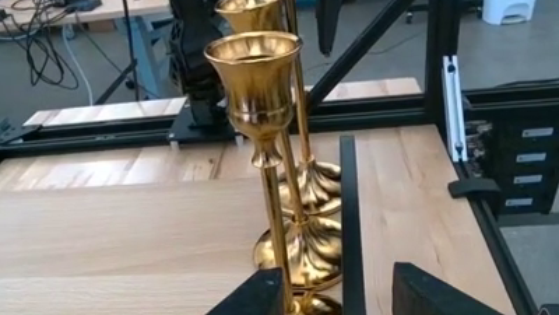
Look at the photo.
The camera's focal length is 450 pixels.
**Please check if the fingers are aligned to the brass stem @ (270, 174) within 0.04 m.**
yes

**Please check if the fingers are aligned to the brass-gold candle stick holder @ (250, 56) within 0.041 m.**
no

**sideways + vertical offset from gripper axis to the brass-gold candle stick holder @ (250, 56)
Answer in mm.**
Move 27 mm to the left and 51 mm up.

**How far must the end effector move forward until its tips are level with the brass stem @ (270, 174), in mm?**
That'd be 73 mm.

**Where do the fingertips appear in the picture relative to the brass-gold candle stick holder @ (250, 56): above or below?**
The fingertips appear below the brass-gold candle stick holder @ (250, 56) in the picture.

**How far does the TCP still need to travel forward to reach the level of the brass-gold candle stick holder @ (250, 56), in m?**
0.06 m in the pointing direction.

